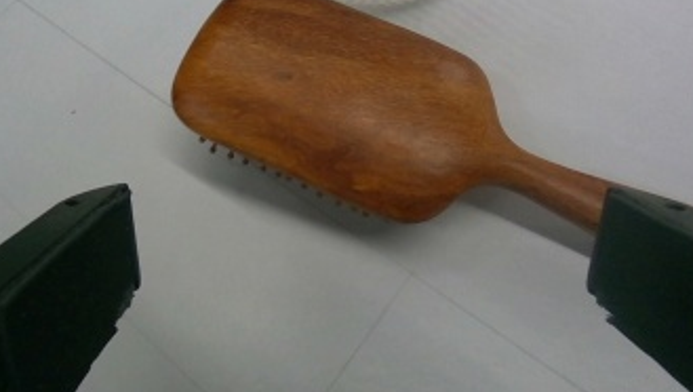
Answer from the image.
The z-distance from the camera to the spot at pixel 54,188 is 23.0 centimeters.
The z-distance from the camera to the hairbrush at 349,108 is 17.9 centimeters.
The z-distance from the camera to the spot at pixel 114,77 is 25.3 centimeters.
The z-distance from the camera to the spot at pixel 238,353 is 19.6 centimeters.
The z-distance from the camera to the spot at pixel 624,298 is 8.7 centimeters.
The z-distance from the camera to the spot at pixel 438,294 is 19.8 centimeters.
